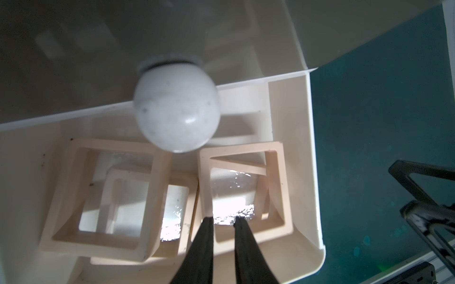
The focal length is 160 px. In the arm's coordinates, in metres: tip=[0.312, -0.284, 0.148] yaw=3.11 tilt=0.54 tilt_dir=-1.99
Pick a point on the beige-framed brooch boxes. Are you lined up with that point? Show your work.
Beige-framed brooch boxes: at (115, 146)
Spot straight below the gripper: (212, 196)
Offset right in the picture ~ -0.072 m
Offset up in the picture ~ 0.046 m
Picture right, in the arm's axes = (cos(yaw), sin(yaw)) = (cos(3.11), sin(3.11)) = (-1.000, 0.032)
Picture up, in the arm's axes = (-sin(yaw), cos(yaw)) = (-0.032, -1.000)
Move = offset right * picture right + offset up * picture up = -0.072 * (-1.000, 0.032) + 0.046 * (-0.032, -1.000) = (0.071, -0.048) m
Target = tip + move = (0.312, -0.284) + (0.071, -0.048) = (0.383, -0.332) m
Length of the move = sqrt(0.071**2 + (-0.048)**2) = 0.086 m
Lined up (within 0.02 m)? 0.086 >= 0.02, so no
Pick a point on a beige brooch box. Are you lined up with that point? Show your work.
Beige brooch box: at (241, 150)
Spot straight below the gripper: (212, 196)
Offset right in the picture ~ 0.019 m
Offset up in the picture ~ 0.043 m
Picture right, in the arm's axes = (cos(yaw), sin(yaw)) = (cos(3.11), sin(3.11)) = (-1.000, 0.032)
Picture up, in the arm's axes = (-sin(yaw), cos(yaw)) = (-0.032, -1.000)
Move = offset right * picture right + offset up * picture up = 0.019 * (-1.000, 0.032) + 0.043 * (-0.032, -1.000) = (-0.020, -0.042) m
Target = tip + move = (0.312, -0.284) + (-0.020, -0.042) = (0.292, -0.326) m
Length of the move = sqrt((-0.020)**2 + (-0.042)**2) = 0.047 m
Lined up (within 0.02 m)? 0.047 >= 0.02, so no
